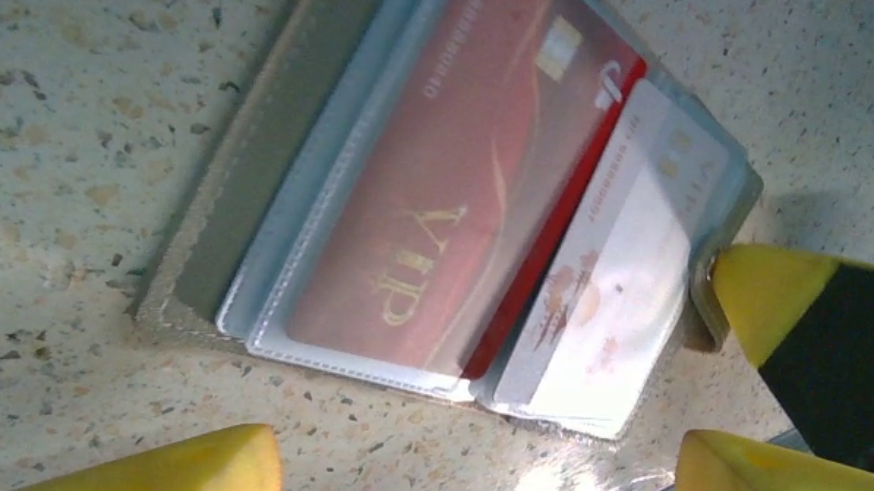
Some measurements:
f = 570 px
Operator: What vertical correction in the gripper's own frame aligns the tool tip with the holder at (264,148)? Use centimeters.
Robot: 4.3 cm up
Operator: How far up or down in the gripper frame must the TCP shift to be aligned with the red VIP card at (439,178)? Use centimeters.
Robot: 3.3 cm up
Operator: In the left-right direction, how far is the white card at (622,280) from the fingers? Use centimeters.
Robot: 4.0 cm to the right
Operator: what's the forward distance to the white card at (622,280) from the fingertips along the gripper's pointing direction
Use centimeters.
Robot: 6.8 cm
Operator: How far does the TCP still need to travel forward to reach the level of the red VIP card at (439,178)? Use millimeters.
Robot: 42 mm
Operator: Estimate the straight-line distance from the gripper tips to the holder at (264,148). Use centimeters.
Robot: 6.5 cm
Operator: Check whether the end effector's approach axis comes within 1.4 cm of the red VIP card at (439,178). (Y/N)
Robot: N
